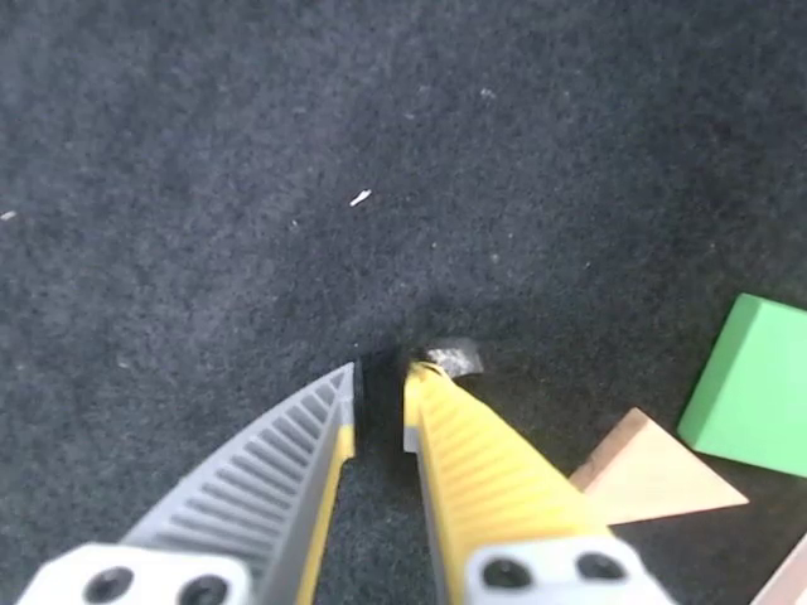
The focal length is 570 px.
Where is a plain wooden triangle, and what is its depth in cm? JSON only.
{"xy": [650, 473], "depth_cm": 12.8}
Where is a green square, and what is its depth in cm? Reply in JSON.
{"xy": [752, 385], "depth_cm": 12.2}
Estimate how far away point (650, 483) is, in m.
0.128
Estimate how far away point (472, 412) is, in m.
0.106
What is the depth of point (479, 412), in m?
0.106
